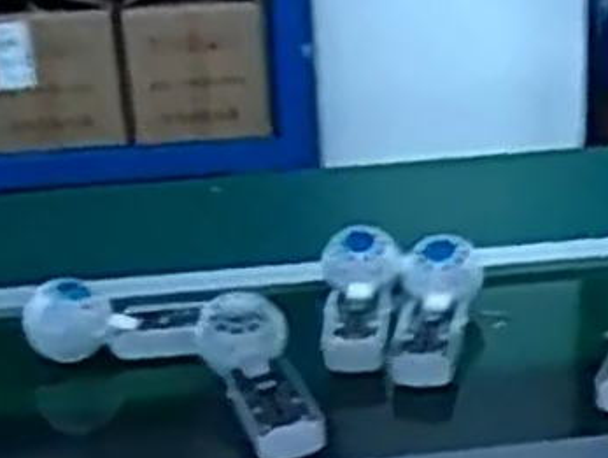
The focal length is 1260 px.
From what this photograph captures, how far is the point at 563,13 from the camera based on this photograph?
2582 millimetres

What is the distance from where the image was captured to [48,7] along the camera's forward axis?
2567mm

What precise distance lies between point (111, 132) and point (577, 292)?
1683mm

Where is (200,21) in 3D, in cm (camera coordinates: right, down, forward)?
(-19.7, -39.9, 251.1)

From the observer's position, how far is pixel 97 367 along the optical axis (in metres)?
1.007

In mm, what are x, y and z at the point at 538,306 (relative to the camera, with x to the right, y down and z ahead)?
(201, 66, 1068)

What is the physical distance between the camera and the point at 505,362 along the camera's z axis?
1068 millimetres

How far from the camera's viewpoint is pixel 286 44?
251.8cm

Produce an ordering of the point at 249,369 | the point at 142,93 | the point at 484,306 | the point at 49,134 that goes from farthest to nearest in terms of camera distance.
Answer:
the point at 49,134, the point at 142,93, the point at 484,306, the point at 249,369

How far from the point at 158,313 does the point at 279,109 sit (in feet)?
5.111

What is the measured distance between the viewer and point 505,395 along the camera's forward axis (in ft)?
3.534

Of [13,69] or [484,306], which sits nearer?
[484,306]

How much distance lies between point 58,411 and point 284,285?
0.660 ft

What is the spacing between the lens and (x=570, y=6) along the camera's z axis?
2.579 metres

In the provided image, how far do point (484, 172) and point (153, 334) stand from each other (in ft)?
3.273

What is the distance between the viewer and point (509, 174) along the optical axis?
75.24 inches

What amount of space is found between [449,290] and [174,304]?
0.224 meters

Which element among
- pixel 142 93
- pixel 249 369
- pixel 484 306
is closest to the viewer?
pixel 249 369

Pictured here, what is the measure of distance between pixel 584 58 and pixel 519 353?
65.30 inches

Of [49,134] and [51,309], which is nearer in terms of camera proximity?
[51,309]

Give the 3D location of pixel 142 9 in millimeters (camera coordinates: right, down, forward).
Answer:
(-304, -416, 2490)

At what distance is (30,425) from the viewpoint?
1090 millimetres

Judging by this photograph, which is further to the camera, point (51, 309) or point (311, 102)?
point (311, 102)
